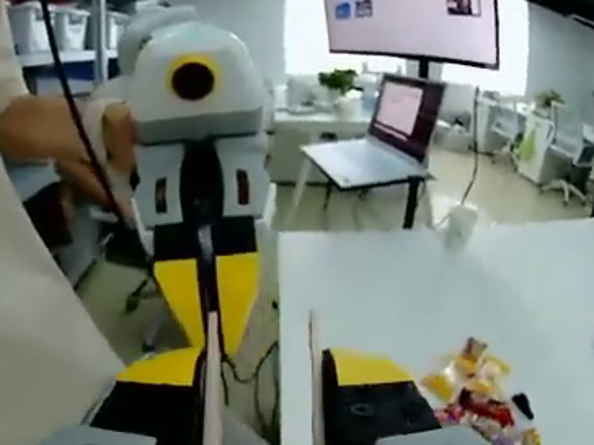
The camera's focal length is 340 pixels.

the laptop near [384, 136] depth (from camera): 105.5 cm.
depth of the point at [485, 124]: 406.8 cm.
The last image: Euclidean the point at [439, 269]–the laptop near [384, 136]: 53.1 cm.
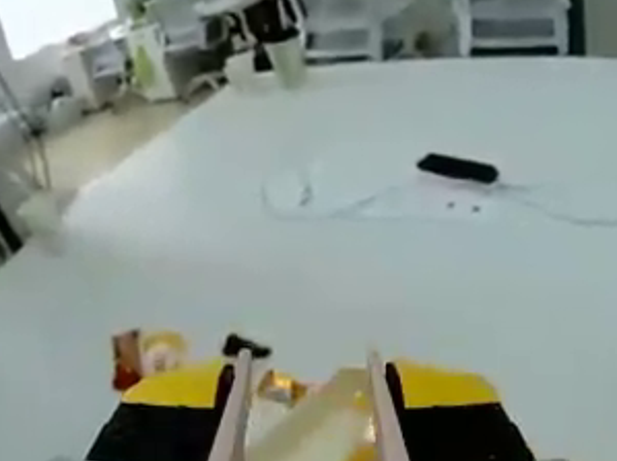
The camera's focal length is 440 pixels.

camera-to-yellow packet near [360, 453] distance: 30.5 cm.
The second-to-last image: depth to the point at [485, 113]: 403.3 cm.
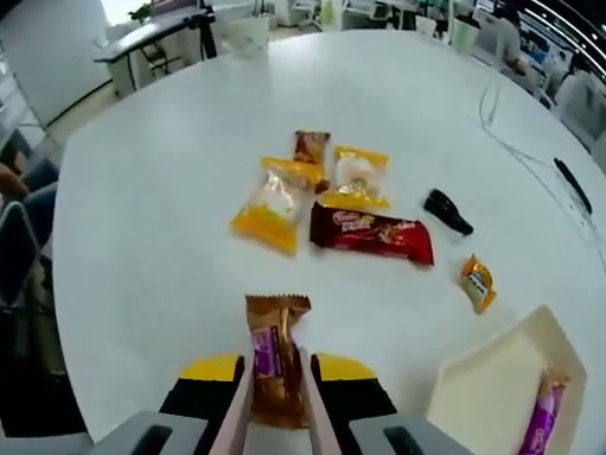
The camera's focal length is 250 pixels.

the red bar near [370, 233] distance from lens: 17.3 cm.
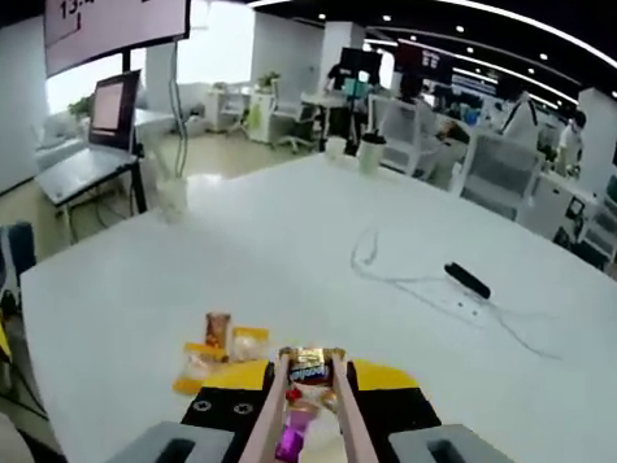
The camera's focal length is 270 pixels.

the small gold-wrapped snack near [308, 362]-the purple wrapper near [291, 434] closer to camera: The small gold-wrapped snack.
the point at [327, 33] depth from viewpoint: 499.2 cm.
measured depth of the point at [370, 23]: 446.4 cm.
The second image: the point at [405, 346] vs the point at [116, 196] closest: The point at [405, 346].
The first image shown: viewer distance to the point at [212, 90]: 17.0 cm.
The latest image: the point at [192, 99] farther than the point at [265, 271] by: 362.0 cm.
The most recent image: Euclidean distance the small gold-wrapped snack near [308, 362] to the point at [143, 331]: 33.0 cm.
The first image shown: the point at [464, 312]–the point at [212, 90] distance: 57.0 cm.
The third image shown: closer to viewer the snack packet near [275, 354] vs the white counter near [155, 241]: The snack packet.
